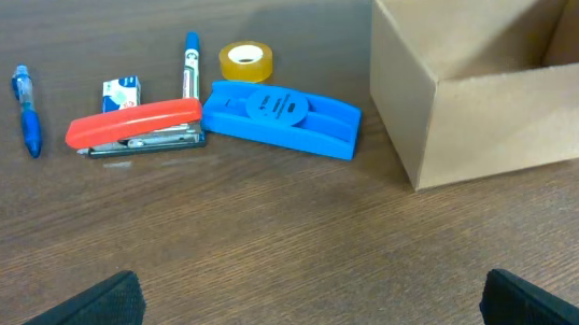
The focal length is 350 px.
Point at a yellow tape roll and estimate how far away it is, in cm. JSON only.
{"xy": [245, 56], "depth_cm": 36.4}
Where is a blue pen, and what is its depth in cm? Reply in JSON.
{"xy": [20, 82], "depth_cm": 32.6}
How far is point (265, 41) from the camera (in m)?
0.424
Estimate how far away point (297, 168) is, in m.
0.294
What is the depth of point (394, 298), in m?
0.227
